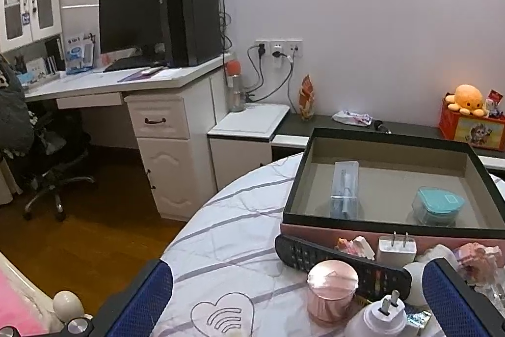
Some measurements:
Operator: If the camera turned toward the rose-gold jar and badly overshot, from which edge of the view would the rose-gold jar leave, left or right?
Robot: left
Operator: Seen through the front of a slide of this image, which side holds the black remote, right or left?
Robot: right
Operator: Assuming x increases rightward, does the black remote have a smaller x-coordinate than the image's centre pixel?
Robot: no
